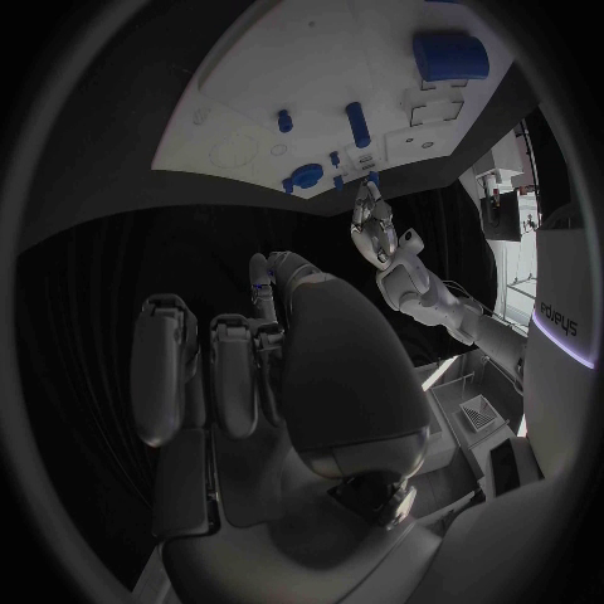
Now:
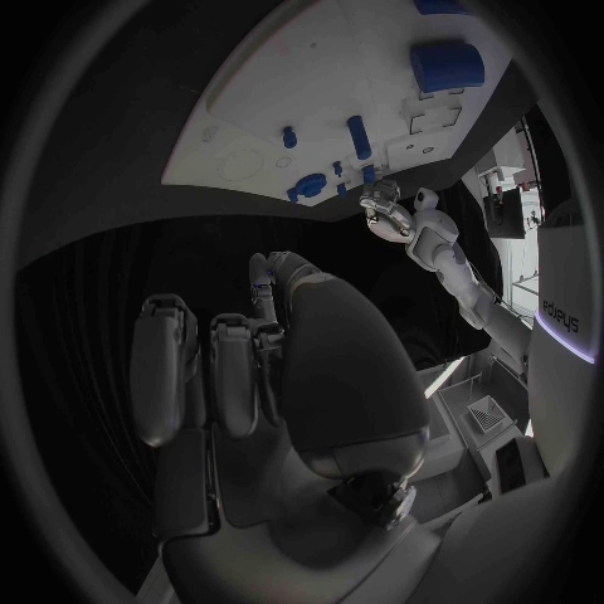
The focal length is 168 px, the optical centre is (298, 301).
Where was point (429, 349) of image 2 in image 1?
[422, 346]
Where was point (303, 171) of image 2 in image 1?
[299, 160]
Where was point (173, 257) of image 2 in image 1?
[165, 248]
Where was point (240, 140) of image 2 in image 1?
[234, 124]
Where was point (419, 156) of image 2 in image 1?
[418, 151]
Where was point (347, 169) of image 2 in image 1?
[345, 160]
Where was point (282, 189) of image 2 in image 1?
[277, 179]
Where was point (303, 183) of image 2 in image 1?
[299, 173]
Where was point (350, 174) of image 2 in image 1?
[347, 166]
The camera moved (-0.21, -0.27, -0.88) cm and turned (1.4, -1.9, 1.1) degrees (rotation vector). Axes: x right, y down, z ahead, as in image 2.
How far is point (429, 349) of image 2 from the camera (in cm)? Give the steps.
Same point in image 1: (422, 346)
Lens distortion: too large to triangulate
Estimated depth ≈ 106.1 cm
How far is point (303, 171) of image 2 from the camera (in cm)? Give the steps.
Same point in image 1: (299, 160)
Lens distortion: too large to triangulate
Estimated depth ≈ 25.4 cm
